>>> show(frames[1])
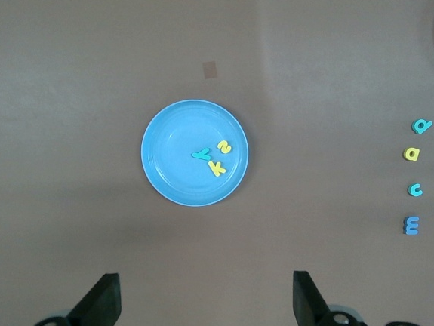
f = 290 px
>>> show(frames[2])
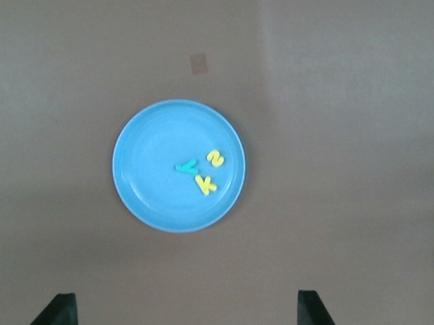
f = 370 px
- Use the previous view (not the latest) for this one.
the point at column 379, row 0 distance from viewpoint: 20.6 inches.
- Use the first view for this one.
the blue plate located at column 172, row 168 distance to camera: 22.2 inches.
